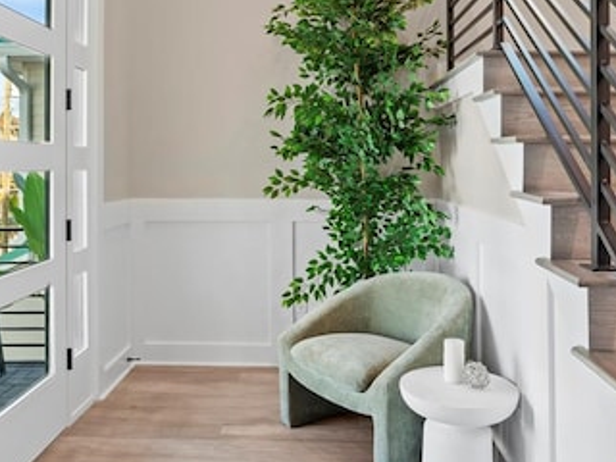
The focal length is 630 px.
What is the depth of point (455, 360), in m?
2.19
